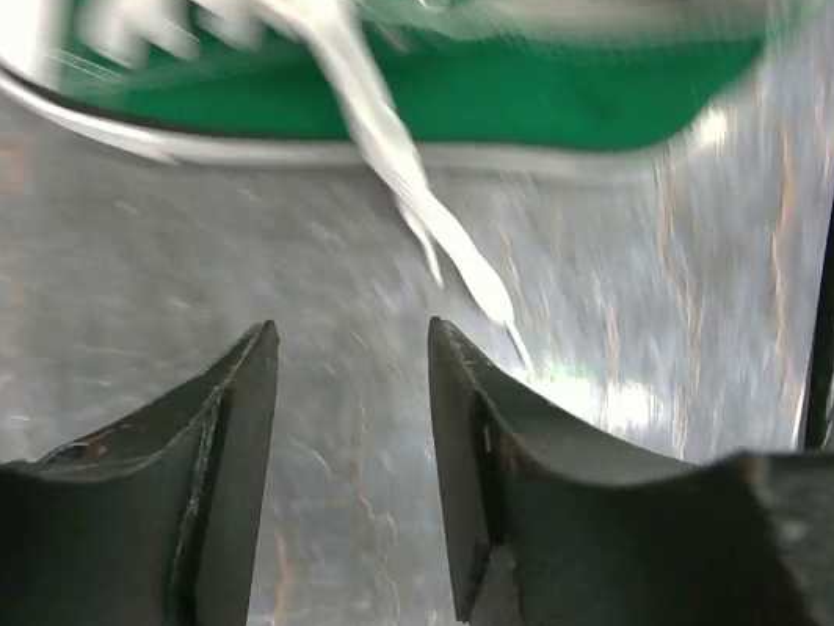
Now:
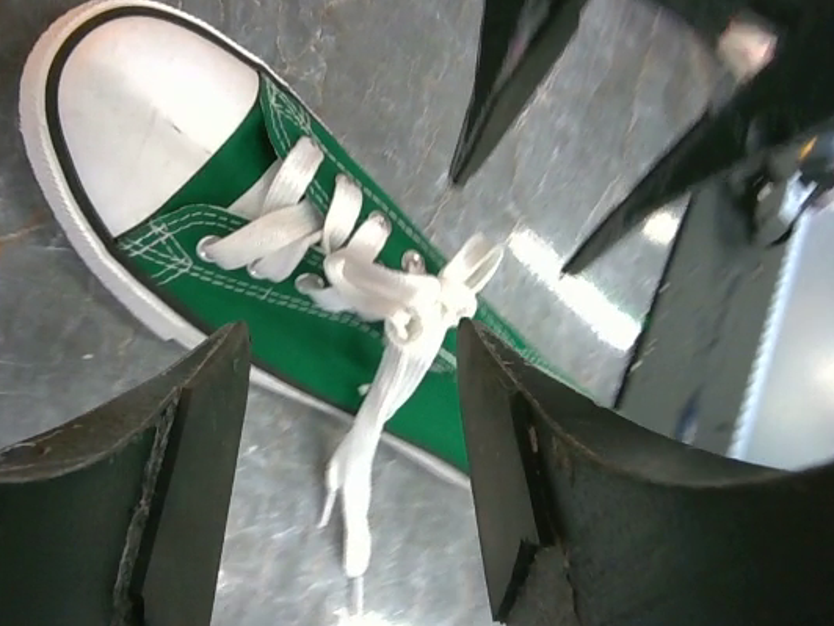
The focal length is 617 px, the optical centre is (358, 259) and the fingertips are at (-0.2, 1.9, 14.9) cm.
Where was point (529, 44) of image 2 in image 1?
out of view
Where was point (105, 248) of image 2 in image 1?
[60, 106]
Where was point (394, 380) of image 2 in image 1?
[343, 79]
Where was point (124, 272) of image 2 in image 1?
[87, 117]
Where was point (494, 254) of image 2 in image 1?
out of view
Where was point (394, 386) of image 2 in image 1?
[350, 87]
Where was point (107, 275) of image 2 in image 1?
[80, 128]
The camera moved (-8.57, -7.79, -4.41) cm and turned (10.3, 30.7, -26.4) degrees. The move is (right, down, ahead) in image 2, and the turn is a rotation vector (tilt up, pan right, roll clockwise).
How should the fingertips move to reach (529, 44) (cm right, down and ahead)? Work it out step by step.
Same point in image 1: out of view, so can't triangulate
Depth by eye ≈ 16.2 cm
Right of the camera = (x - centre x) × depth / focal length = (529 - 358) × 16.2 / 617 = 4.5 cm
Down from the camera = (y - centre y) × depth / focal length = (44 - 259) × 16.2 / 617 = -5.6 cm
Offset = (right, down, depth) - fingertips = (4.5, -5.6, 16.2) - (-0.2, 1.9, 14.9) = (4.7, -7.5, 1.3) cm
Would closing now pinch that exact spot? no
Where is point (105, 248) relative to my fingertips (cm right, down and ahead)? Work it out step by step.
Same point in image 1: (60, 106)
Lens distortion: small
Without the rotation = (60, 106) rotated by (-10.3, -30.7, 26.4) degrees = (-351, -92)
Parallax in x = -351 - 105 = -456 px
Pixels from centre = -351 - 358 = -709 px
Depth = (focal length × move right - pixels from centre × move ahead) / parallax = (617 × (-8.57) - (-709) × (-4.41)) / (-456) = (-5287.69 - 3126.69) / (-456) = -8414.38 / (-456) = 18.5 cm
Right of the camera = (x - centre x) × depth / focal length = (105 - 358) × 18.5 / 617 = -7.6 cm
Down from the camera = (y - centre y) × depth / focal length = (248 - 259) × 18.5 / 617 = -0.3 cm
Offset = (right, down, depth) - fingertips = (-7.6, -0.3, 18.5) - (-0.2, 1.9, 14.9) = (-7.4, -2.2, 3.6) cm
Would closing now pinch that exact spot? no
